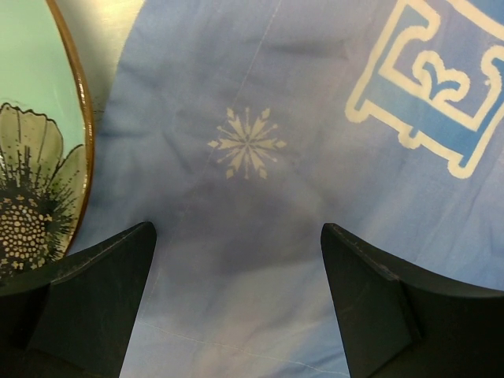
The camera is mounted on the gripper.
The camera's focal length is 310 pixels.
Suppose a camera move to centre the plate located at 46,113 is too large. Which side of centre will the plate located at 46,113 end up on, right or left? Right
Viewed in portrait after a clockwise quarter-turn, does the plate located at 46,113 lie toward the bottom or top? Top
